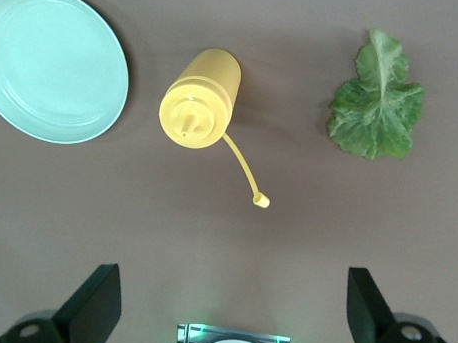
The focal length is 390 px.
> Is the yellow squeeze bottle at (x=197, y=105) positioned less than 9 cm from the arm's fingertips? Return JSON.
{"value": false}
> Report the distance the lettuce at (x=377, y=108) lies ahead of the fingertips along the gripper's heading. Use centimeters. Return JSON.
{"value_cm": 32.7}
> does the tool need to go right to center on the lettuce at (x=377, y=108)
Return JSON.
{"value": true}
